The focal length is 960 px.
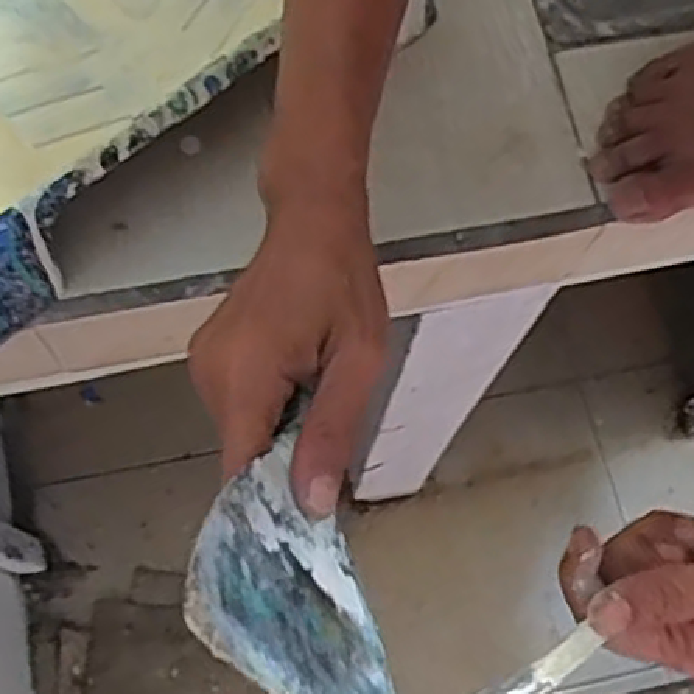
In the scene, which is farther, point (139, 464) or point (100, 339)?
point (139, 464)

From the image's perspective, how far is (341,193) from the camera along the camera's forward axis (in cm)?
38.0

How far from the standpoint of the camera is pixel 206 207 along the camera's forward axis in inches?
19.72

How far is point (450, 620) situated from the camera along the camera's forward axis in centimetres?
139.6

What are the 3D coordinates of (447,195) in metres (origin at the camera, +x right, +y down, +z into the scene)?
(0.054, -0.082, 0.513)

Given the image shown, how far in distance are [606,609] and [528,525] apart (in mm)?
1127

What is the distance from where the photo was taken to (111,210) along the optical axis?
495 millimetres

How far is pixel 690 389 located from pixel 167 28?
1238 mm

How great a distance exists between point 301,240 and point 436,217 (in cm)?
14.8

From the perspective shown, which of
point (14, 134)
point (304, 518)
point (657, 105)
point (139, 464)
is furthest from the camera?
point (139, 464)

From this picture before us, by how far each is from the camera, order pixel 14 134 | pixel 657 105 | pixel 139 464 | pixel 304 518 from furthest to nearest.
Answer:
1. pixel 139 464
2. pixel 657 105
3. pixel 14 134
4. pixel 304 518

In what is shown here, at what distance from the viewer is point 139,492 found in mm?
1401

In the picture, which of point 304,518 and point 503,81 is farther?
point 503,81

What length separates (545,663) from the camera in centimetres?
32.4

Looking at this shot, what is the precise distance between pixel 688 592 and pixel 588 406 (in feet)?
3.794

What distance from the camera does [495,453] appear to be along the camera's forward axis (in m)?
1.436

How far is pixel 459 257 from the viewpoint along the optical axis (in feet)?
1.671

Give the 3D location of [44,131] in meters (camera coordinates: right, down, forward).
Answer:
(-0.148, -0.106, 0.464)

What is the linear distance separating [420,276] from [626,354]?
1.042m

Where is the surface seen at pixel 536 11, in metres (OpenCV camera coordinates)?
(0.111, -0.199, 0.559)

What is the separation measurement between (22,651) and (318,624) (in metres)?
1.071

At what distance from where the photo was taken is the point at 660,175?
0.504 metres
